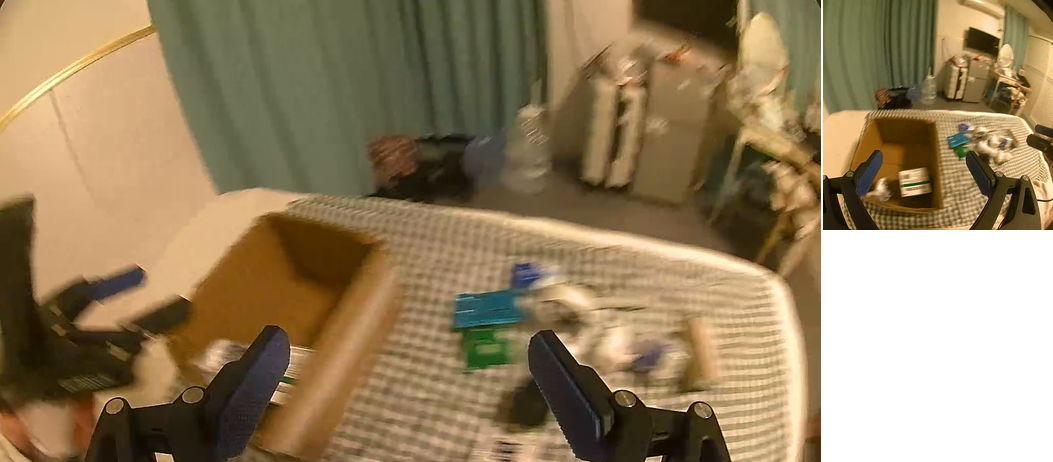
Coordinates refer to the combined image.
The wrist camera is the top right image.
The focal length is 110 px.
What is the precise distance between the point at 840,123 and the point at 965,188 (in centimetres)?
74.4

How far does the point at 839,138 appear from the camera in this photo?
37.9 cm

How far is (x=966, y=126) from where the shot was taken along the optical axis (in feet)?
1.777

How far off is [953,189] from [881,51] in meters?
2.101

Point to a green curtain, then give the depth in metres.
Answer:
(871, 53), 1.179 metres

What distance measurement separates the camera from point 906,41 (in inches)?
63.82

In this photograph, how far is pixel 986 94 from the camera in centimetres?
222.0

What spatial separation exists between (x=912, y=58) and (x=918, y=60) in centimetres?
12.5

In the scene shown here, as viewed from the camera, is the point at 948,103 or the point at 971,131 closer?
the point at 971,131

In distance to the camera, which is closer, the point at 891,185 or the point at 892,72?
the point at 891,185

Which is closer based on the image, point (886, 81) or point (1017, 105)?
point (1017, 105)

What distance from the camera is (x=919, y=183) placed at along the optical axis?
0.787 ft

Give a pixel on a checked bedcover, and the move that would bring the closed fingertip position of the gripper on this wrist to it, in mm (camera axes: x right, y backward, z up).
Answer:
(963, 186), offset (120, -202, -214)

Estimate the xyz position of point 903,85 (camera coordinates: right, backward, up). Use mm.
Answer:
(-713, -2142, 629)

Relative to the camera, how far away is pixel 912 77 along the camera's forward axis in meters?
2.085

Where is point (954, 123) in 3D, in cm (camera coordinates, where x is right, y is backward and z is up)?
(9.0, -57.4, -4.4)

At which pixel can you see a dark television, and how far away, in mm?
(982,41), 1575 mm

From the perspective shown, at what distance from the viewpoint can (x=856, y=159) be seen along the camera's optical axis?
212 millimetres

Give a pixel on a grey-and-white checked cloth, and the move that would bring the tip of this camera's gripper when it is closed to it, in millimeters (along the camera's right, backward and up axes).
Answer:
(963, 177), offset (122, -231, -191)

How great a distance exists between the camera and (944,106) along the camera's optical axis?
1.793 m

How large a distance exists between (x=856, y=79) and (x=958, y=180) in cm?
124.9

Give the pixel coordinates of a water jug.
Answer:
(928, 90)
